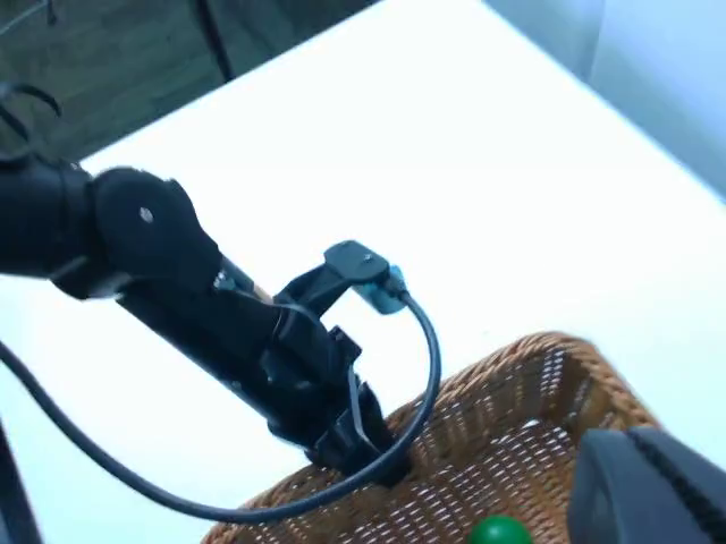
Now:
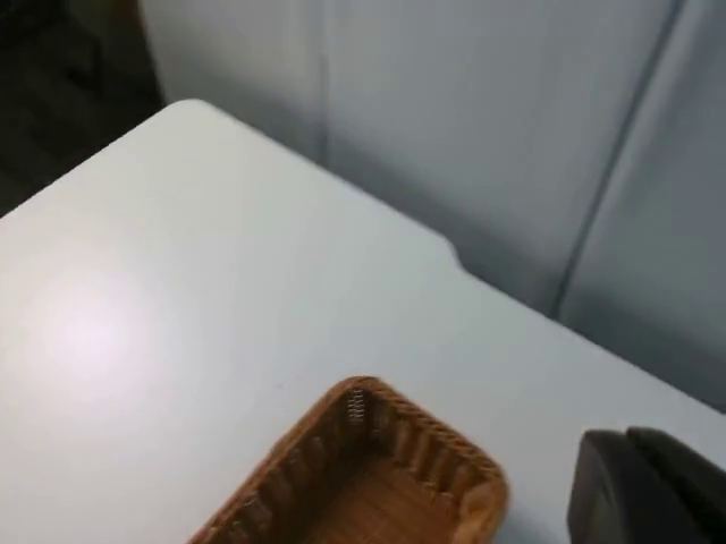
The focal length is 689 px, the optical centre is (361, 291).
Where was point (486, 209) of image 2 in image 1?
out of view
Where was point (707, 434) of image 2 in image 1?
out of view
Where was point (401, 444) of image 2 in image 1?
hidden
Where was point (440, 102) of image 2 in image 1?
out of view
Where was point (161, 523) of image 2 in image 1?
hidden
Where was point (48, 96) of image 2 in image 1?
out of view
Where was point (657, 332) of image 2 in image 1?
out of view
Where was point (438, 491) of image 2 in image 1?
hidden
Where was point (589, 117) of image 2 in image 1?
out of view
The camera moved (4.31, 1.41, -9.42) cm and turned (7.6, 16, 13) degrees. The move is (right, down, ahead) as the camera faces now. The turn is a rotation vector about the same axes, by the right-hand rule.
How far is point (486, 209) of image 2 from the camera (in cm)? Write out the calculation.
Same point in image 1: out of view, so can't triangulate
Depth by eye ≈ 84.9 cm
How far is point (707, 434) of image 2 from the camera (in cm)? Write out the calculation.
Same point in image 1: out of view, so can't triangulate
Depth by eye ≈ 70.8 cm
